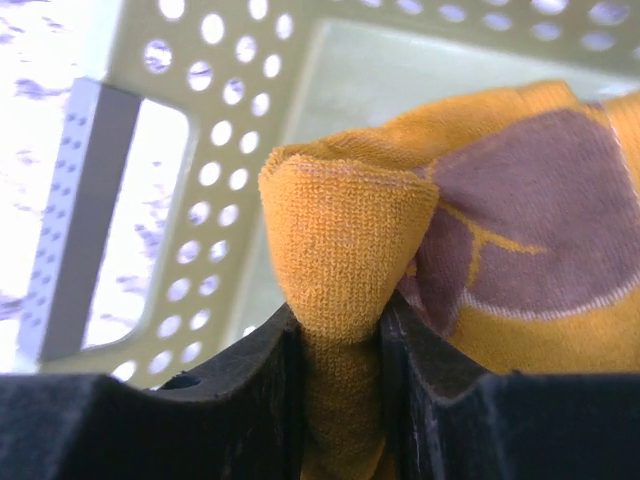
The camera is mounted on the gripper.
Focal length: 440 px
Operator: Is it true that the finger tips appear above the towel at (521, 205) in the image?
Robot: No.
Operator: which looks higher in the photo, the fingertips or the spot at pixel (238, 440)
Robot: The fingertips are higher in the photo.
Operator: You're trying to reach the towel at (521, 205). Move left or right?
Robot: Right!
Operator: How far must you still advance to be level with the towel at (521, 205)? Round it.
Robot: 2cm more.
